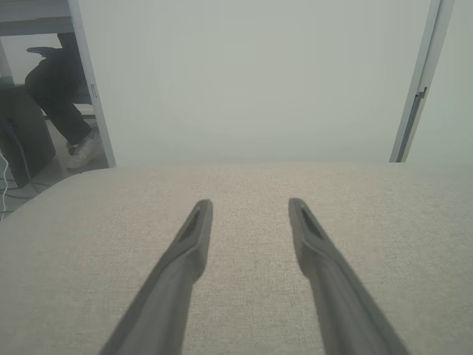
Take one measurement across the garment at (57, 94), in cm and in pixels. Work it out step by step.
Physical span ≈ 48.3 cm
Endpoints: (48, 55), (69, 143)
Span in pixels = √((69 − 48)² + (143 − 55)²) = 90 px
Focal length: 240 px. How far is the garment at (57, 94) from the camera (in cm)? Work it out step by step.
Distance = focal length × physical span ÷ span in pixels = 240 × 48.3 ÷ 90 = 128.8 cm
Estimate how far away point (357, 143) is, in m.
0.813
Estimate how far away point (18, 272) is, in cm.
24.4
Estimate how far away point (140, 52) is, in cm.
64.9
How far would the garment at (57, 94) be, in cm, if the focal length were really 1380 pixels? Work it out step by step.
Distance = focal length × physical span ÷ span in pixels = 1380 × 48.3 ÷ 90 = 740.6 cm
